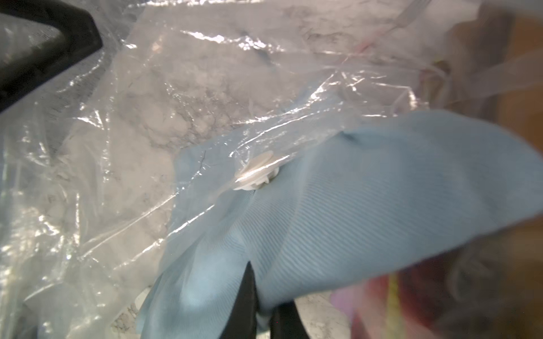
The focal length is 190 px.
point 290,263 depth estimate (cm)	9.1
point 165,213 distance to camera (cm)	31.1
measured distance point 165,213 to point 127,320 (cm)	14.7
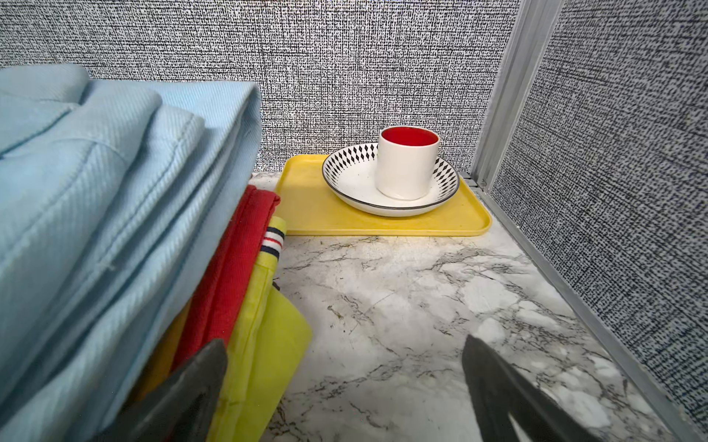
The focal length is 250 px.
point 191,182 depth estimate (cm)	12.2
point 305,73 distance to camera (cm)	39.4
measured distance point 415,30 to point 579,188 (cm)	30.1
